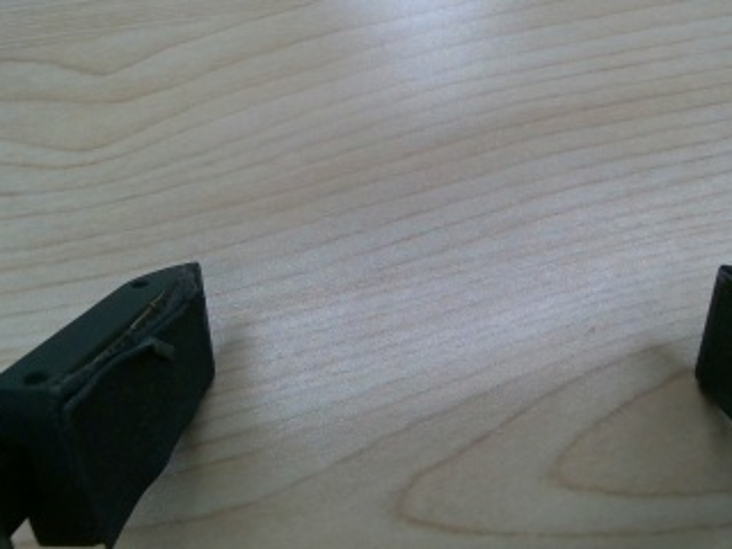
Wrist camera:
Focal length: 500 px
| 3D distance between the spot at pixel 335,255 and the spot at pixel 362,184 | 19 millimetres |
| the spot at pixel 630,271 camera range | 100 millimetres |
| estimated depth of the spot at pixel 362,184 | 113 millimetres |
